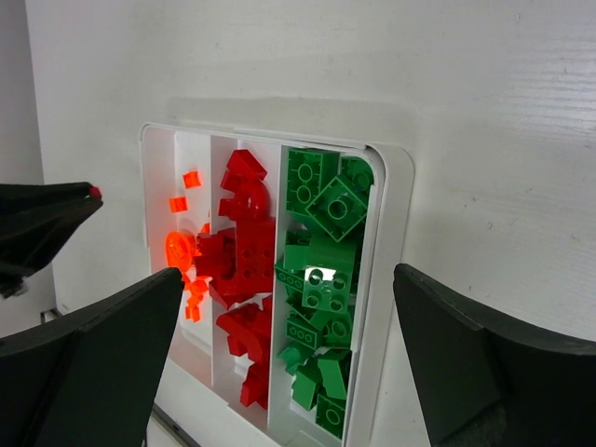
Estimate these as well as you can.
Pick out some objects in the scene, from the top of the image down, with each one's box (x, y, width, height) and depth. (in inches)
1. green toy brick: [286, 148, 53, 68]; 10.6 in
2. red toy brick: [226, 149, 41, 32]; 12.5 in
3. green toy brick: [341, 157, 33, 41]; 10.0 in
4. small orange block: [183, 170, 18, 19]; 15.0 in
5. red toy brick: [220, 170, 22, 23]; 12.9 in
6. green toy brick: [305, 174, 63, 68]; 9.7 in
7. red toy brick: [218, 180, 53, 42]; 12.8 in
8. small orange block: [169, 196, 19, 17]; 15.7 in
9. red toy brick: [236, 218, 40, 75]; 11.7 in
10. red toy brick: [196, 233, 28, 22]; 13.1 in
11. green toy brick: [303, 235, 54, 79]; 9.6 in
12. green toy brick: [283, 245, 25, 28]; 10.4 in
13. green toy brick: [275, 260, 29, 31]; 11.1 in
14. green toy brick: [323, 306, 31, 42]; 11.4 in
15. green toy brick: [286, 315, 37, 35]; 11.9 in
16. red toy brick: [227, 335, 21, 22]; 14.5 in
17. green toy brick: [278, 341, 37, 34]; 11.9 in
18. green toy brick: [318, 350, 32, 50]; 10.9 in
19. green toy brick: [291, 359, 31, 52]; 11.6 in
20. green toy brick: [316, 393, 29, 46]; 11.9 in

